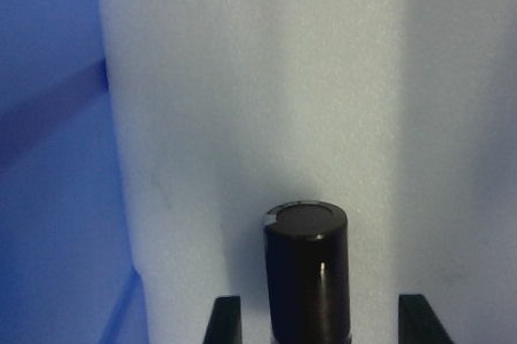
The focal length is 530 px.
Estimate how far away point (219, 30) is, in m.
0.195
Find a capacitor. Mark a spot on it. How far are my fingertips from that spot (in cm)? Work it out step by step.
Where the fingertips would meet: at (319, 325), depth ≈ 16.0 cm
Capacitor: at (305, 232), depth ≈ 18.6 cm
Forward = object depth - fingertip depth = 18.6 - 16.0 = 2.6 cm
Right of the fingertips ≈ -0.3 cm
Down from the fingertips ≈ -2.3 cm
Straight-line distance = sqrt(forward^2 + right^2 + down^2) = sqrt(2.6^2 + (-0.3)^2 + (-2.3)^2) = 3.5 cm
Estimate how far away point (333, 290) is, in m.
0.191
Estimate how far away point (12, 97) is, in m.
0.133
